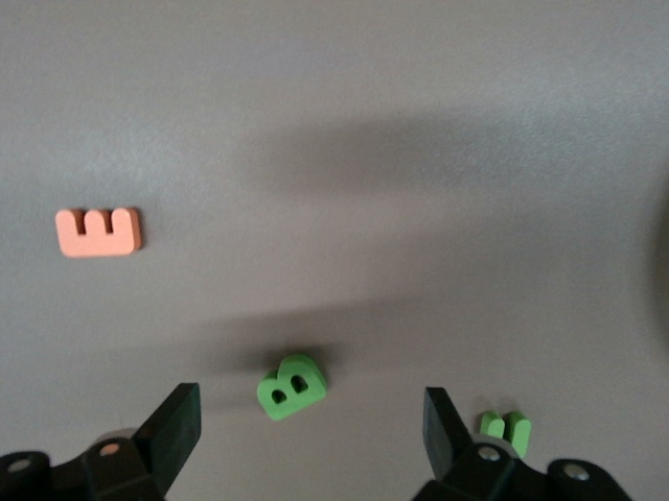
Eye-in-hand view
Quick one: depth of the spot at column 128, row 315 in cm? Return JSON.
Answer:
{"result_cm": 19.0}
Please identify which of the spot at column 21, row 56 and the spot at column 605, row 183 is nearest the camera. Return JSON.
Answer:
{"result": "spot at column 21, row 56"}
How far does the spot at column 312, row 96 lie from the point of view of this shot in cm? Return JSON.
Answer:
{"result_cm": 17.5}
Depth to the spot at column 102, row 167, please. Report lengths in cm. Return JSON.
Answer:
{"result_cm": 17.5}
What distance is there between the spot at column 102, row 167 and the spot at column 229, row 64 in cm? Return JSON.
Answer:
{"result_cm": 7.1}
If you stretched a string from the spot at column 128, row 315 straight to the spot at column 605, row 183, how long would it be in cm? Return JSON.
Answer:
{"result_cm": 23.7}
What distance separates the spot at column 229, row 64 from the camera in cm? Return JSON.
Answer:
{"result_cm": 17.0}
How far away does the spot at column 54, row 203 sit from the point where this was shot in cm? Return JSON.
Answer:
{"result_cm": 17.6}
